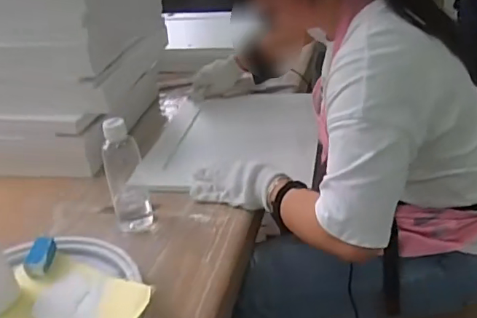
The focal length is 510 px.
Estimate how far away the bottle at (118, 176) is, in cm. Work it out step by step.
Edge pixels: (112, 117), (139, 231)
Actual size ≈ 18.4 cm
Size in pixels = sqrt((139 - 112)^2 + (231 - 117)^2) = 117 px
Distance = focal length * actual size / size in pixels = 510 * 18.4 / 117 = 80.2 cm
